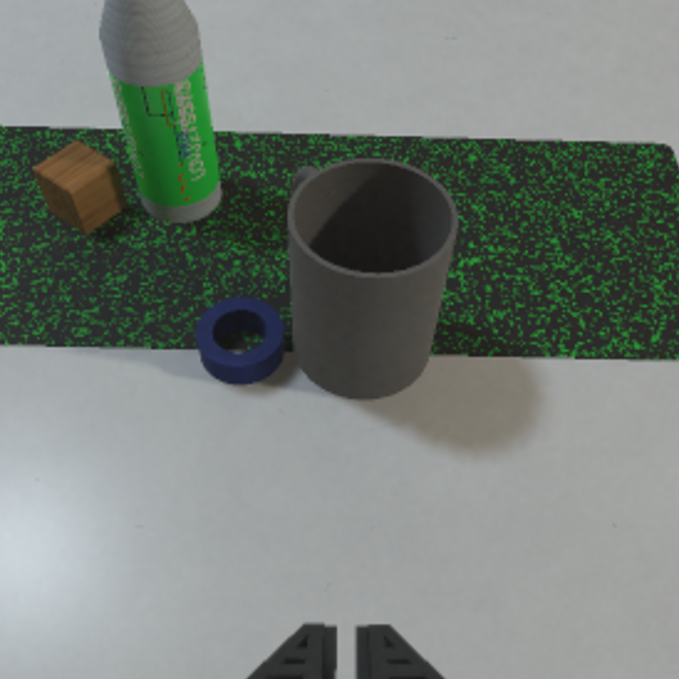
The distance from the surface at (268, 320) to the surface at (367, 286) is 105 mm.
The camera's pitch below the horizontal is 52°.
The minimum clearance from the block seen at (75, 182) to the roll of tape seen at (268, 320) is 120 mm.
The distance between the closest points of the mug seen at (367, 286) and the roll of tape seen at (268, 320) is 5 mm.
